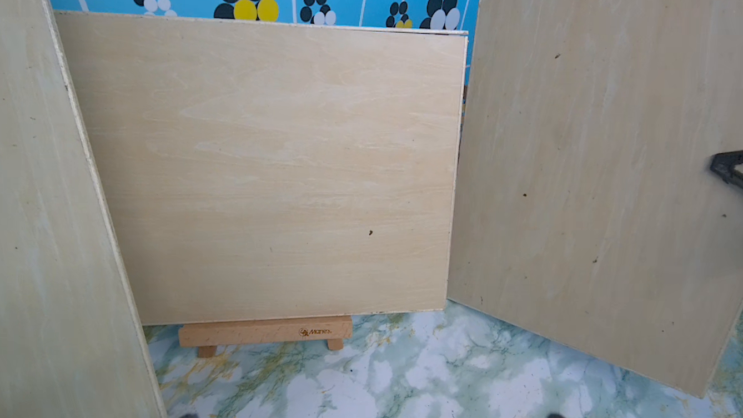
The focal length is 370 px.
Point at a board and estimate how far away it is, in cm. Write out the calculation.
Location: (276, 138)
Endpoints: (246, 319), (261, 22)
Apparent size = sqrt((261 - 246)^2 + (319 - 22)^2) = 297 px
Physical size ≈ 30.6 cm
Distance from the camera = focal length * physical size / apparent size = 370 * 30.6 / 297 = 38.1 cm
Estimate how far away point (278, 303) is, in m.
0.45
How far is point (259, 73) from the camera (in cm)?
37.9
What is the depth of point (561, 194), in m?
0.42
